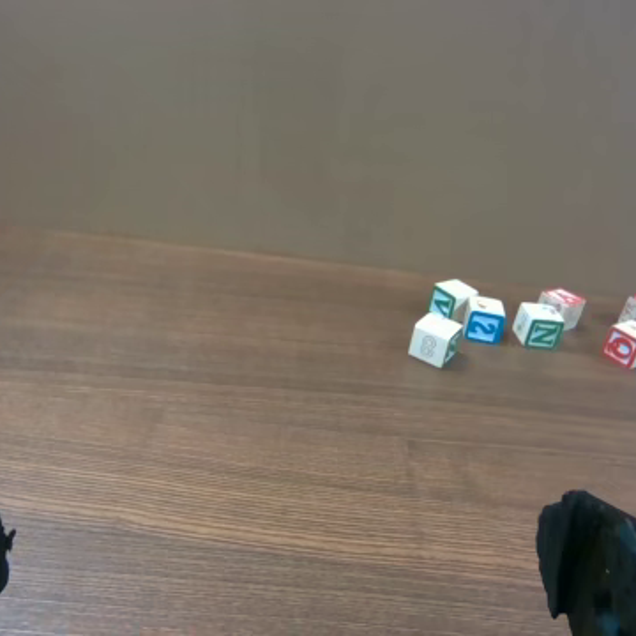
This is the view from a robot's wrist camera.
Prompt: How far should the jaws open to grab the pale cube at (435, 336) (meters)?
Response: The real-world width of the pale cube at (435, 336) is close to 0.035 meters.

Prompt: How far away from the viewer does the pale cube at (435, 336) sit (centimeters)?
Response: The pale cube at (435, 336) sits 45.9 centimeters from the camera.

